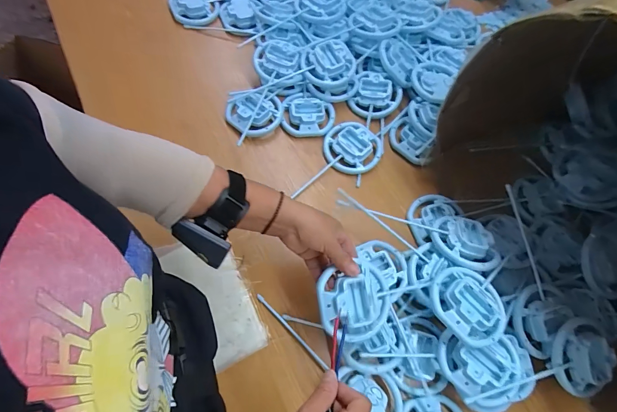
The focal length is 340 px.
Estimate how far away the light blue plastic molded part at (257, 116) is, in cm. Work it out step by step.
Edges: (225, 112), (282, 112)
Real size ~ 11.0 cm
Size in the image = 282 - 225 = 57 px
Distance = focal length * real size / size in the image = 340 * 11.0 / 57 = 65.6 cm
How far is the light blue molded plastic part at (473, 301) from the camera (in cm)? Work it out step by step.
Edges: (436, 275), (499, 338)
Real size ~ 11.9 cm
Size in the image = sqrt((499 - 436)**2 + (338 - 275)**2) = 89 px
Distance = focal length * real size / size in the image = 340 * 11.9 / 89 = 45.5 cm
